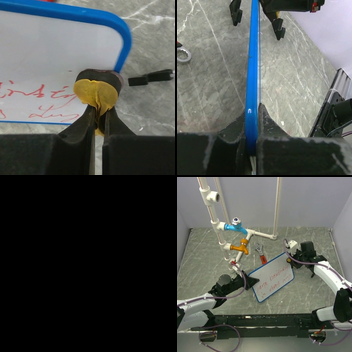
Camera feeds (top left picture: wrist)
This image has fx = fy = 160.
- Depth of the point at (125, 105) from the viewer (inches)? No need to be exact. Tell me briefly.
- The distance from the camera to the point at (125, 105) is 10 in.
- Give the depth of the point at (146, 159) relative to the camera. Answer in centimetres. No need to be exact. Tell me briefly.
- Seen from the camera, the point at (146, 159) lies at a depth of 3 cm.
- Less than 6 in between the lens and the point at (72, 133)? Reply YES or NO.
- YES
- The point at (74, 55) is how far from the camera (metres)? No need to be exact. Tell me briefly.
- The z-distance from the camera to the point at (74, 55) is 0.11 m.
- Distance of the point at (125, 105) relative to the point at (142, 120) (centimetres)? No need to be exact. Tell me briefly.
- The point at (142, 120) and the point at (125, 105) sit about 4 cm from each other.
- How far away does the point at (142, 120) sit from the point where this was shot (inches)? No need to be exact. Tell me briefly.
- The camera sees the point at (142, 120) at a depth of 10 in.
